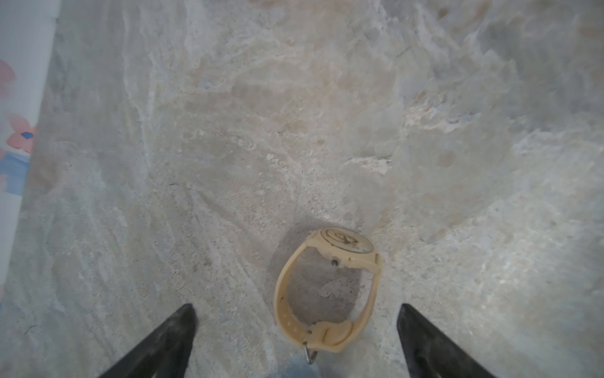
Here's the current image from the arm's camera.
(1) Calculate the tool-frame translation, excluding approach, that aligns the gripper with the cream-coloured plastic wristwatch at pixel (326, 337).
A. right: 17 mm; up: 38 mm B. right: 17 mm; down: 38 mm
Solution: B.
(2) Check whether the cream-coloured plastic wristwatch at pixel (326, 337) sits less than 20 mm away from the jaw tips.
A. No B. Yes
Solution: A.
